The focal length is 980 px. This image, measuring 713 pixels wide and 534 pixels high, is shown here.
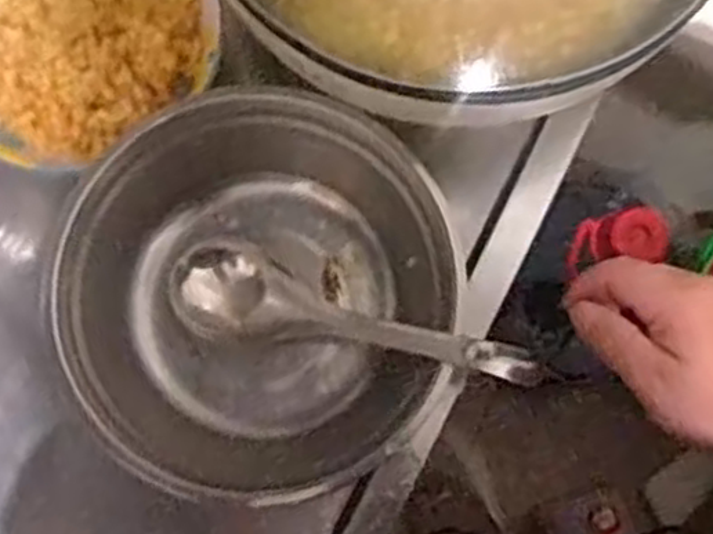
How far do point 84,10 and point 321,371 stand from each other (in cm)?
25.8

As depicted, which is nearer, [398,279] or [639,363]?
[639,363]

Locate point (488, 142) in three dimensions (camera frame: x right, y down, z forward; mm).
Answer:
(86, -81, 640)

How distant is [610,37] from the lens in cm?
55.9

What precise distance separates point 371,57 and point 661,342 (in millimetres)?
226

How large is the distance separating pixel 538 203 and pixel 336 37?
162 millimetres

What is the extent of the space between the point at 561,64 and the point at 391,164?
11.2 cm

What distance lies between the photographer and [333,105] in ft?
1.812

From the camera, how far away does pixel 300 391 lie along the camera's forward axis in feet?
1.978

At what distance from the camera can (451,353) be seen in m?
0.531

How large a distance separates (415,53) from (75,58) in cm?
19.8

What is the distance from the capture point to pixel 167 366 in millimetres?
589

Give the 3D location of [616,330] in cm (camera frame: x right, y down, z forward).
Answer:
(12.3, 3.0, 46.4)

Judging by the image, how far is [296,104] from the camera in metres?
0.554

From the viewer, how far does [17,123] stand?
0.589m

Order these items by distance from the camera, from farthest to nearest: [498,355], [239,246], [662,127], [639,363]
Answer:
[662,127] → [239,246] → [498,355] → [639,363]

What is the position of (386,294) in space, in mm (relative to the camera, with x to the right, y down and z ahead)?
(18, 17, 596)

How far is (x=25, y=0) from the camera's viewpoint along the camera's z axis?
59.1cm

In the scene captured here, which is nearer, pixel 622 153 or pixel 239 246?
pixel 239 246

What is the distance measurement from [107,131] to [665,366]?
34.7 cm

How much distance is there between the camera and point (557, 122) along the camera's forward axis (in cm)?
59.7

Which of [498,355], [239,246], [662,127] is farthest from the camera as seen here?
[662,127]

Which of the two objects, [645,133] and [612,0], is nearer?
[612,0]
